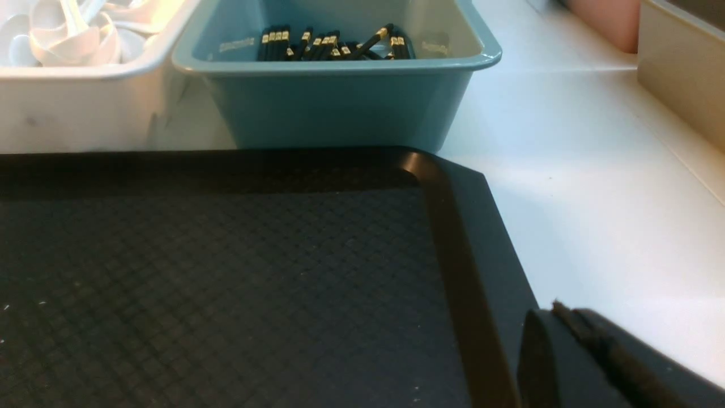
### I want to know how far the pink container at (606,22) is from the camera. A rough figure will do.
60 cm

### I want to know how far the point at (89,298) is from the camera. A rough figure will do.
30 cm

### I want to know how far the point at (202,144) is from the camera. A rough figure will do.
42 cm

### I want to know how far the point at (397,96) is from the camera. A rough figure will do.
37 cm

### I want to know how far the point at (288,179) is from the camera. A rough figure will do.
39 cm

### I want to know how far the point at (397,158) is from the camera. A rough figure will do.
40 cm

